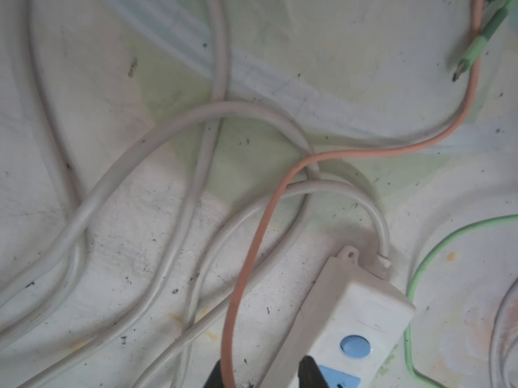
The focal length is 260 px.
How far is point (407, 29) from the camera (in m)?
0.14
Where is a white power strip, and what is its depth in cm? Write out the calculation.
Pixel: (355, 315)
Edge pixels: (290, 331), (372, 378)
Span in pixels = sqrt((372 - 290)**2 + (378 - 331)**2) = 95 px
Real span ~ 5.6 cm
Depth = focal length * real span / span in pixels = 260 * 5.6 / 95 = 15.3 cm
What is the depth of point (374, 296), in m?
0.14
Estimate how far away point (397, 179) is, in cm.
15.8
